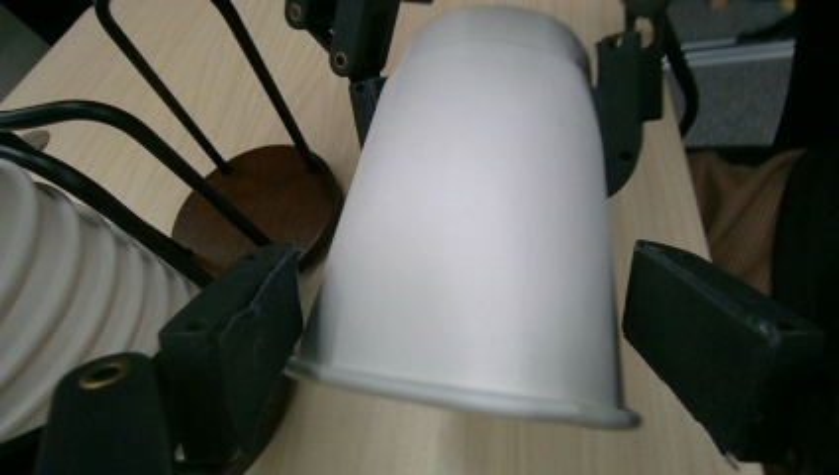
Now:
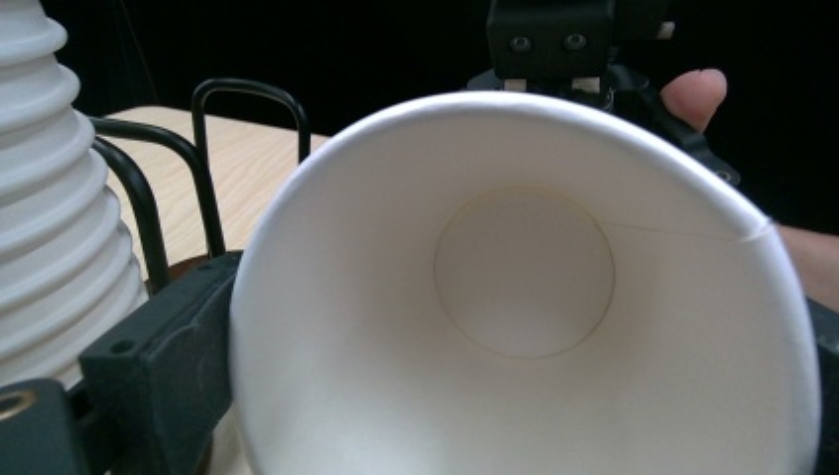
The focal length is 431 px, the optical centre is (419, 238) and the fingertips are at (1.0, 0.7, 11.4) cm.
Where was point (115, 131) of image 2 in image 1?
[21, 123]
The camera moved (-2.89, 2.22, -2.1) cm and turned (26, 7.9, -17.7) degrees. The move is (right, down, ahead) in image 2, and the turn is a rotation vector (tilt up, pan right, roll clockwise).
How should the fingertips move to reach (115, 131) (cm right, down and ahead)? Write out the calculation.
Same point in image 1: (21, 123)
Lens distortion: small
With the camera's turn undone = (21, 123) rotated by (-26, -7.9, 17.7) degrees = (-34, 185)
Parallax in x = -34 - 115 = -149 px
Pixels from centre = -34 - 419 = -453 px
Depth = (focal length * move right - pixels from centre * move ahead) / parallax = (431 * (-2.89) - (-453) * (-2.1)) / (-149) = (-1245.59 - 951.3) / (-149) = -2196.89 / (-149) = 14.7 cm
Right of the camera ~ -10.5 cm
Down from the camera ~ -3.7 cm
Offset = (right, down, depth) - fingertips = (-10.5, -3.7, 14.7) - (1.0, 0.7, 11.4) = (-11.5, -4.4, 3.3) cm
Between the fingers? no
